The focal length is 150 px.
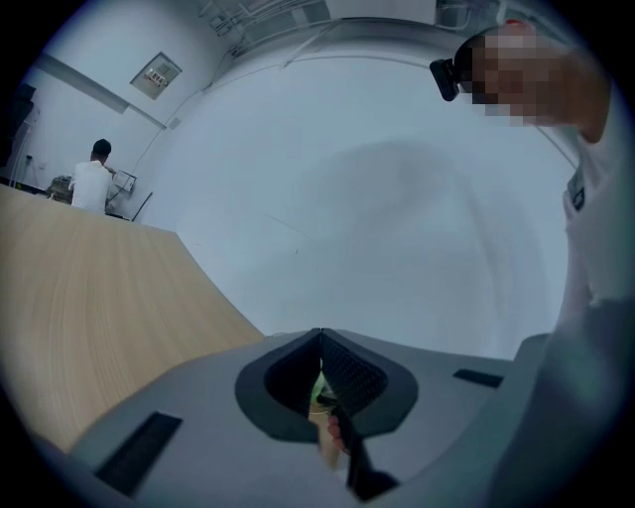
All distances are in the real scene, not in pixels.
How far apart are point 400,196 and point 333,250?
217mm

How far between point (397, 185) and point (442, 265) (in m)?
0.227

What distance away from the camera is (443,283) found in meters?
0.284

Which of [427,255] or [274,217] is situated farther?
[274,217]

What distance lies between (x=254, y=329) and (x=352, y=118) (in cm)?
75.7

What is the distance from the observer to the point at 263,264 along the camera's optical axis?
0.425 meters

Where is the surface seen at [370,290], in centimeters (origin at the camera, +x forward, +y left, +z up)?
(33.3, -12.2, -8.3)

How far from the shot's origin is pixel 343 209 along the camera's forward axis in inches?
14.72

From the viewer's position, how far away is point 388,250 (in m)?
0.331

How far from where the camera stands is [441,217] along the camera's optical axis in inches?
11.81

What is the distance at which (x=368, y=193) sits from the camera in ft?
1.179

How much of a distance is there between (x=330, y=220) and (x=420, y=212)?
0.225 m

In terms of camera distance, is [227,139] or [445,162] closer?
[445,162]

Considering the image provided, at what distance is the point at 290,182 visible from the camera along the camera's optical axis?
1.421ft

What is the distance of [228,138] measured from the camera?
0.593 metres

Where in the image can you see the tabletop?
[89, 289]

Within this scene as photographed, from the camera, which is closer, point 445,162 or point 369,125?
point 445,162

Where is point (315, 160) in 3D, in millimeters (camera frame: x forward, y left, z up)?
(419, 9, 293)
